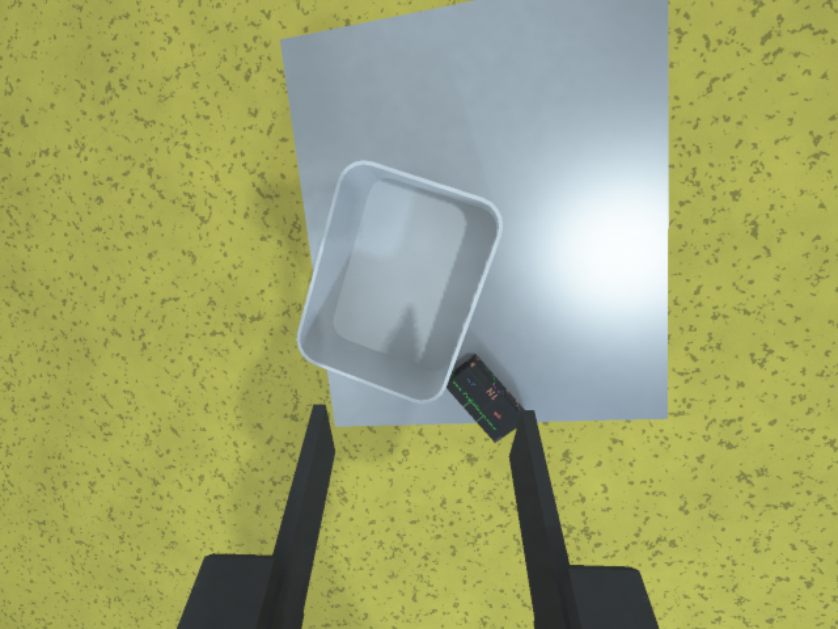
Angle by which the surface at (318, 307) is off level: 90 deg
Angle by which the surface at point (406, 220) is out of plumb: 90 deg
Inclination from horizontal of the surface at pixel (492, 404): 0 deg
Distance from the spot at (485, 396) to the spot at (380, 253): 0.116 meters
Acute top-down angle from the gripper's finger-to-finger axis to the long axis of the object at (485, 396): 47 deg
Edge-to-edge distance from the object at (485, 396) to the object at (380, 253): 0.004 meters
